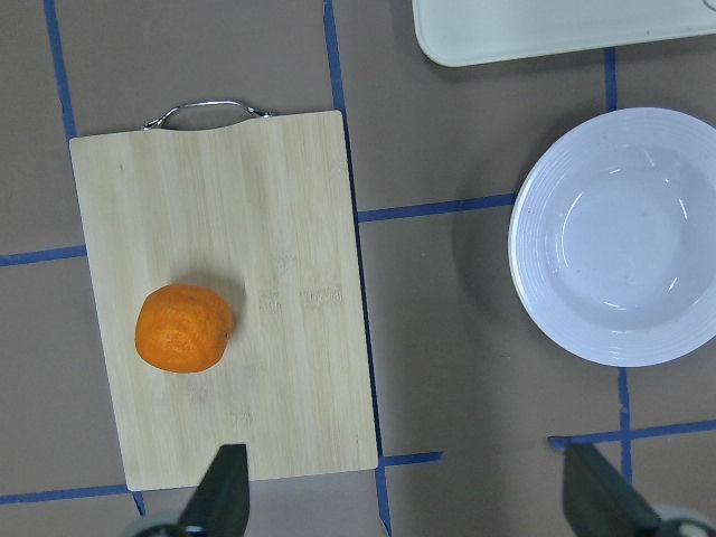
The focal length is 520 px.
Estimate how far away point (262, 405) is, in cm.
48.9
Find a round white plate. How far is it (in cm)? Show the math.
Position in the image: (612, 226)
Edges: (612, 112), (612, 365)
Apparent size = 365 − 112 = 253 px
Real size ≈ 21.8 cm
Distance from the camera = focal length × real size ÷ apparent size = 520 × 21.8 ÷ 253 = 44.8 cm
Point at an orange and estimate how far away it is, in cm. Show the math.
Position in the image: (185, 323)
Edges: (139, 313), (226, 342)
Apparent size = √((226 − 139)² + (342 − 313)²) = 92 px
Real size ≈ 7.2 cm
Distance from the camera = focal length × real size ÷ apparent size = 520 × 7.2 ÷ 92 = 40.7 cm
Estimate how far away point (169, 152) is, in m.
0.46
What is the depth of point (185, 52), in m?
0.45
